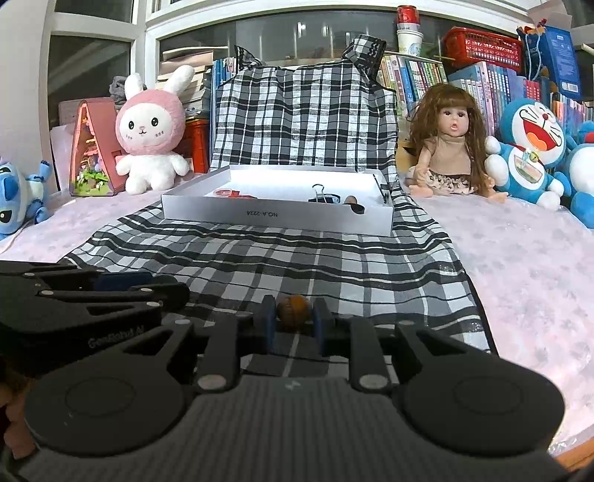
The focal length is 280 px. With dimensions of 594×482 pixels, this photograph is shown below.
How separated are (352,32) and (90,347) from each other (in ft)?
3.253

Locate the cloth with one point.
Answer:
(297, 256)

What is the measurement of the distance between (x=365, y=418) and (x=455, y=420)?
0.019 m

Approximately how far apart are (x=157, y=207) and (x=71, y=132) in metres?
0.499

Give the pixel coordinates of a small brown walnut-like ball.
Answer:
(293, 312)

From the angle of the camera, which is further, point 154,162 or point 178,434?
point 154,162

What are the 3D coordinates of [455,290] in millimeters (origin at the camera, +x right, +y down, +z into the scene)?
(131, 44, 194)

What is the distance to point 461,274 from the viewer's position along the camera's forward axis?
20.7 cm

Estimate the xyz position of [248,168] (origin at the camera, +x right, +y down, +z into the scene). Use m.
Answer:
(-0.092, -0.138, 0.546)

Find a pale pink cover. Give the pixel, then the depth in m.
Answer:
[520, 278], 0.204 m

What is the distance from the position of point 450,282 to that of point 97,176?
0.732 m

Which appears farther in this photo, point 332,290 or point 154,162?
point 154,162

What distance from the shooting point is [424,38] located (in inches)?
25.97

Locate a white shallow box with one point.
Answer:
(275, 217)

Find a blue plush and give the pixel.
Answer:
(19, 197)

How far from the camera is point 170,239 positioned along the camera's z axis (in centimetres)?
30.6

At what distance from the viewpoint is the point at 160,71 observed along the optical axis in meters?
0.600

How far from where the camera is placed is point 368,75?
1.638 ft

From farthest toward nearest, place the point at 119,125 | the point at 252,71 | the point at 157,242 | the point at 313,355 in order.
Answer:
the point at 252,71, the point at 119,125, the point at 157,242, the point at 313,355

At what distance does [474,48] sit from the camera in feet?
1.483

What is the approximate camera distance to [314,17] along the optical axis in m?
0.707

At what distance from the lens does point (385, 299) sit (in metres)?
0.198
